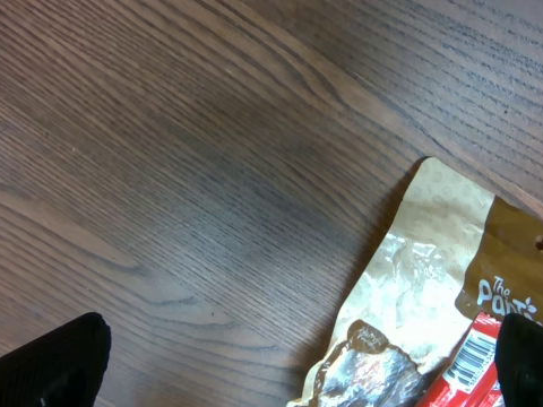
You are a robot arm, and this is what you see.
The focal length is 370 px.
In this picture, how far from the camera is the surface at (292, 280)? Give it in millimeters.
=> 221 mm.
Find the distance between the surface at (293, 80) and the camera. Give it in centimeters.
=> 18.5 cm.
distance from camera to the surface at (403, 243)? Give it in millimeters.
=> 185 mm.
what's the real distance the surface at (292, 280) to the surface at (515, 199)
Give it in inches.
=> 5.1 in.
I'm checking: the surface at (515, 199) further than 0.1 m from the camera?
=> Yes.
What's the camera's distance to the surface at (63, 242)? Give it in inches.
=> 9.5 in.
